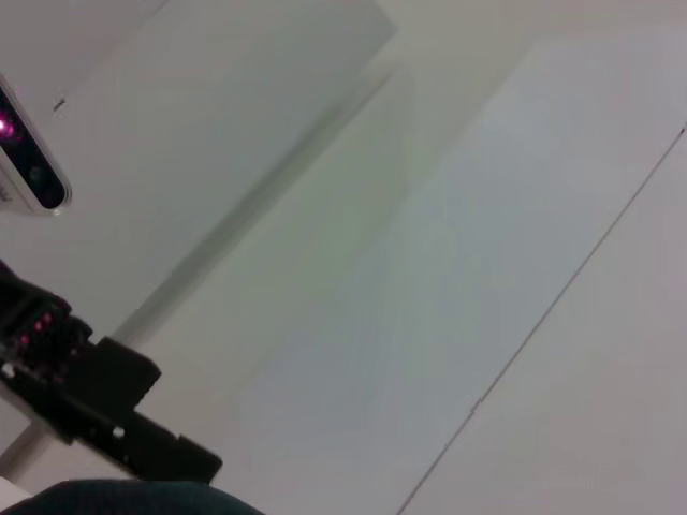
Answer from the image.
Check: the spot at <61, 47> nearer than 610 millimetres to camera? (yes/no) No.
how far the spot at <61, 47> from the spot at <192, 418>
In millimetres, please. Roughly 679 millimetres.
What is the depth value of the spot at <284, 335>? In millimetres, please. Roughly 990 millimetres.
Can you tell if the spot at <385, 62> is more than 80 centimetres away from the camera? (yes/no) Yes.
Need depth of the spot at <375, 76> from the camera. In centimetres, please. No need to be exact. Roughly 138 centimetres.
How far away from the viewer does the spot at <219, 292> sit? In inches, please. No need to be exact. Roughly 47 inches.
